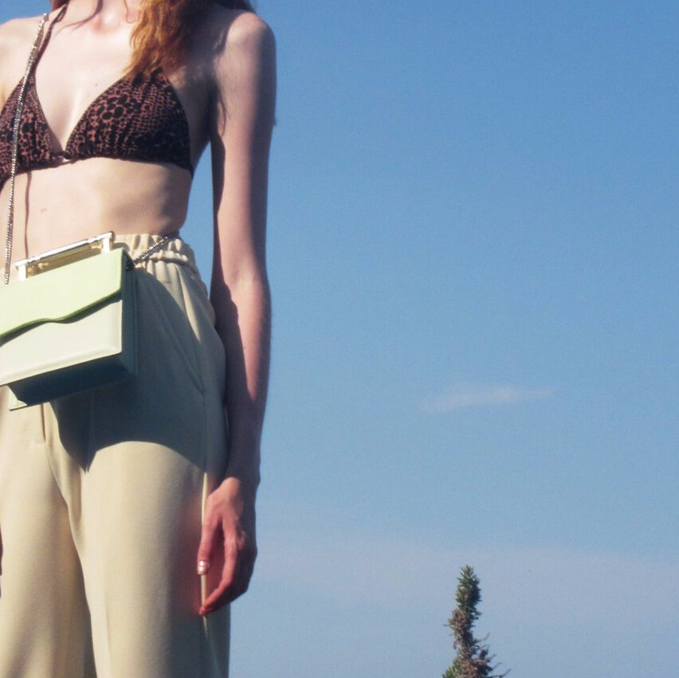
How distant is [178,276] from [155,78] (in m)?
0.43

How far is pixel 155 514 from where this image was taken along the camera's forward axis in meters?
2.28

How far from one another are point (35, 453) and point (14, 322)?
0.79 feet

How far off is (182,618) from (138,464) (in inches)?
10.7

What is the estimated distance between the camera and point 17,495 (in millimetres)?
2379

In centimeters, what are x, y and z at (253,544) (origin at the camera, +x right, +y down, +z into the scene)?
(-15, 37, 238)

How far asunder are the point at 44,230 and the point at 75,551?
0.65 metres

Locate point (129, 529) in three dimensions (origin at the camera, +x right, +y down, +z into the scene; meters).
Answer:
(-0.36, 0.32, 2.26)

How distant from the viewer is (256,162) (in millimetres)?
2725

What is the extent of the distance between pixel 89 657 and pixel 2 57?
1.33m

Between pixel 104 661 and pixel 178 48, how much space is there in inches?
48.4

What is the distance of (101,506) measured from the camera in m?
2.29

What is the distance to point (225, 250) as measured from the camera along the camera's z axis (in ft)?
8.80

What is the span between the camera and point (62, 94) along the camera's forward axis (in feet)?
8.92

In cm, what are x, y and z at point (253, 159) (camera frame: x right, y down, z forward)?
(-17, -37, 272)

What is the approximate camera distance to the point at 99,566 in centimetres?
226

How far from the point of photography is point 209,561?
230 cm

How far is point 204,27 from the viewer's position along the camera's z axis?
2769 mm
